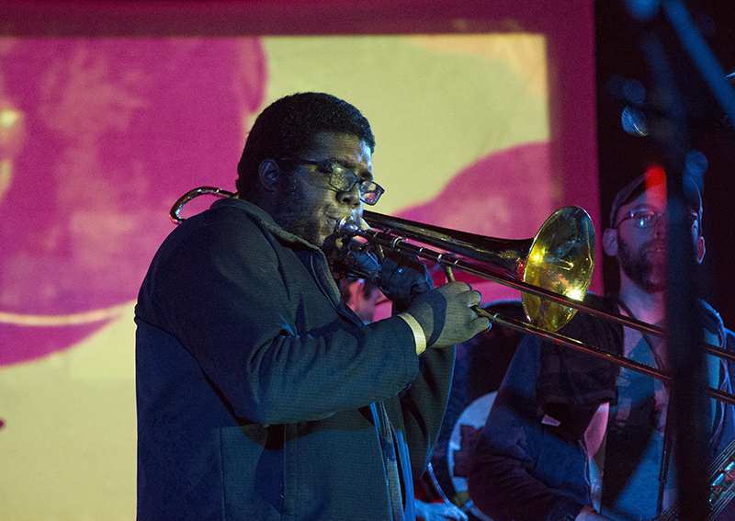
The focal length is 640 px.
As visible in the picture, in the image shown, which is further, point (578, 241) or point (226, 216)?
point (578, 241)

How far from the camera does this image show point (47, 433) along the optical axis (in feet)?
9.59

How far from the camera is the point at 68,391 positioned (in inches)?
117

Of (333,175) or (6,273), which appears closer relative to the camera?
(333,175)

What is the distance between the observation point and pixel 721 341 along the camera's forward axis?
298 cm

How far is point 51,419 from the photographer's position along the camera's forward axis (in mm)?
2928

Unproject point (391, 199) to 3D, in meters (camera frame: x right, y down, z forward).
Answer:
(0.12, -0.30, 3.20)

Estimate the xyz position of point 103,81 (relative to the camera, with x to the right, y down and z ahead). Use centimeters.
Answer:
(-129, -87, 313)

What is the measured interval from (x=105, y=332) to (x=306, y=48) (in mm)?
1698

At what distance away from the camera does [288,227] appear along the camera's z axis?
210 cm

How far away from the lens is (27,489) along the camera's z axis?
9.55 feet

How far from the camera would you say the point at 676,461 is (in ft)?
2.69

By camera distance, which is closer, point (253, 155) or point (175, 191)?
point (253, 155)

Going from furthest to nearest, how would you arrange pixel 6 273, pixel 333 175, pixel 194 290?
pixel 6 273
pixel 333 175
pixel 194 290

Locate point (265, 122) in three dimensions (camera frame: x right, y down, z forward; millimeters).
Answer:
(-357, -485, 2268)

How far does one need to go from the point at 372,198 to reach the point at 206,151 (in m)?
1.23

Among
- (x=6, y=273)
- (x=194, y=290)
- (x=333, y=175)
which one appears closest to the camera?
(x=194, y=290)

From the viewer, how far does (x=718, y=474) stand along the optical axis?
2729 millimetres

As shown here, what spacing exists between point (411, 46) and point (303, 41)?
547mm

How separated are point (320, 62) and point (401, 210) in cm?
86

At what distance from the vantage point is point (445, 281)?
317 centimetres

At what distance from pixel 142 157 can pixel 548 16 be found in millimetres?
2173

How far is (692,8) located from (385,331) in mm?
2533
